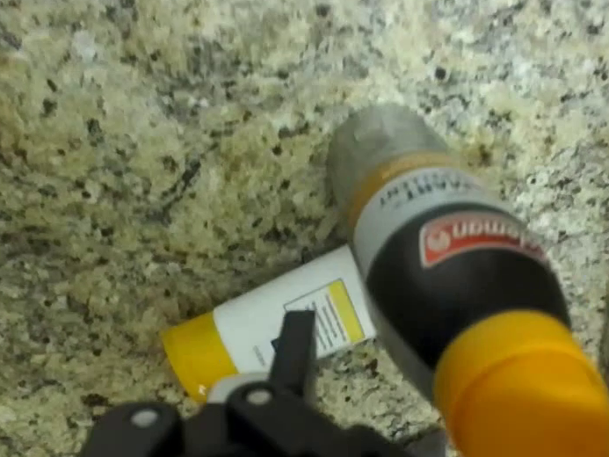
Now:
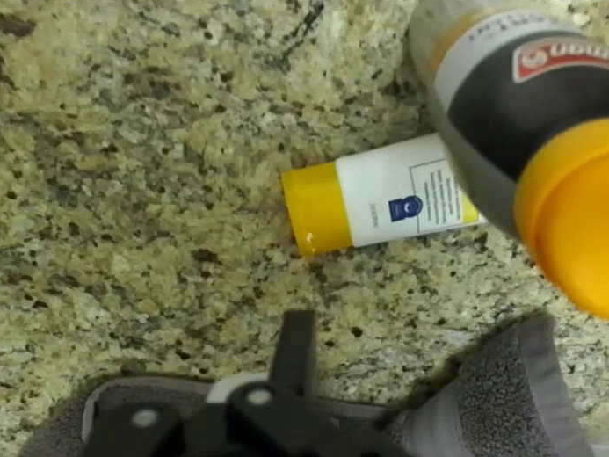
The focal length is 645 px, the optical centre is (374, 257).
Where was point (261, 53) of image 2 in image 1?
[141, 208]
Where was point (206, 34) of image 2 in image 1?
[85, 194]
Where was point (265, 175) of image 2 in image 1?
[153, 320]
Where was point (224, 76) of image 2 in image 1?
[105, 231]
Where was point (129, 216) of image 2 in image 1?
[13, 367]
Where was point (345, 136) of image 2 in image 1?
[231, 280]
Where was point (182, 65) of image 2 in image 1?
[61, 223]
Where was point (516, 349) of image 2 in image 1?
out of view
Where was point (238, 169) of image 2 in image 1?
[125, 316]
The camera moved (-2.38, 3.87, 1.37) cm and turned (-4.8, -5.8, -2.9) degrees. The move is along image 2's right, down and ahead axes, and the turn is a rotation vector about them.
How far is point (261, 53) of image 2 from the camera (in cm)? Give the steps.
Same point in image 1: (141, 208)
Lens distortion: small
Without the rotation = (141, 208) rotated by (4.8, 5.8, 2.9) degrees = (214, 146)
Disparity in y = 146 - 53 = 93 px
Pixels from centre = 146 - 257 = -111 px
Depth = (focal length * move down - pixels from centre * move ahead) / disparity = (645 * 3.87 - (-111) * 1.37) / 93 = (2496.15 - (-152.07)) / 93 = 2648.22 / 93 = 28.5 cm
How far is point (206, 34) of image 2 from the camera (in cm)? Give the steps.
Same point in image 1: (85, 194)
Lens distortion: small
Without the rotation = (85, 194) rotated by (4.8, 5.8, 2.9) degrees = (162, 130)
Disparity in y = 130 - 34 = 96 px
Pixels from centre = 130 - 257 = -127 px
Depth = (focal length * move down - pixels from centre * move ahead) / disparity = (645 * 3.87 - (-127) * 1.37) / 96 = (2496.15 - (-173.99)) / 96 = 2670.14 / 96 = 27.8 cm
